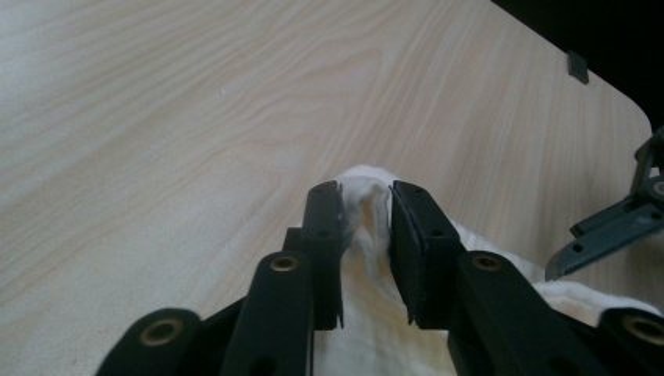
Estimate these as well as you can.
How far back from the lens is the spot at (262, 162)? 5.9 inches
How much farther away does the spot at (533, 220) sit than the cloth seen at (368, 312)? 3.2 inches
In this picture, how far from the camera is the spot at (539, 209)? 7.9 inches
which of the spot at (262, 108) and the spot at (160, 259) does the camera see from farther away the spot at (262, 108)
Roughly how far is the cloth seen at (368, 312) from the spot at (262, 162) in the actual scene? 3.0 inches
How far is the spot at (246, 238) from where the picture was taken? 5.1 inches
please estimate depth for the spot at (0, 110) 4.8 inches
